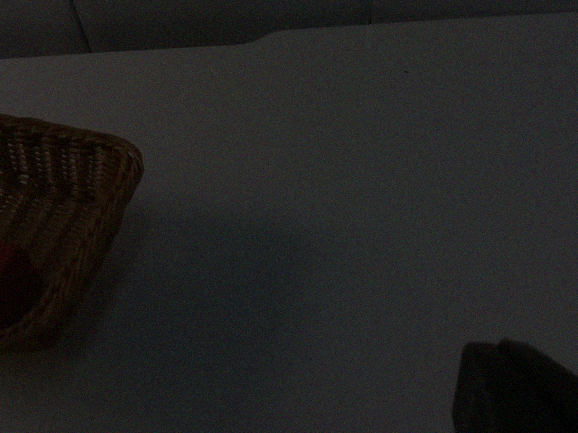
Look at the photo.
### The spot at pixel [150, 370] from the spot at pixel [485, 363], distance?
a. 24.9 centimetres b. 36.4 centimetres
b

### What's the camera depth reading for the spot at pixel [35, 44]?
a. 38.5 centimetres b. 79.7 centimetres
b

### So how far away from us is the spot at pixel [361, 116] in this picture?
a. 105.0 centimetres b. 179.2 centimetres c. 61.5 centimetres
c

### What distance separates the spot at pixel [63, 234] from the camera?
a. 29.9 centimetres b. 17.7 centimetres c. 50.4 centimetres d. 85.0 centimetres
c

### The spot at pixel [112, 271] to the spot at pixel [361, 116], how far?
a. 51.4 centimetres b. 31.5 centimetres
b

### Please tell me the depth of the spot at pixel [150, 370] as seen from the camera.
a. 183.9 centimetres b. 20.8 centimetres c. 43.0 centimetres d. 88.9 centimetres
c

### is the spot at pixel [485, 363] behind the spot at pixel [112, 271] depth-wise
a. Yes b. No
b

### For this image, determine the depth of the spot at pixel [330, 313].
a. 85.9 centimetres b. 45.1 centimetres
b

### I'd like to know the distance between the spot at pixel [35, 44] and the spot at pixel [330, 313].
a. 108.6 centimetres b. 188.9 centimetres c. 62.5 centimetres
c

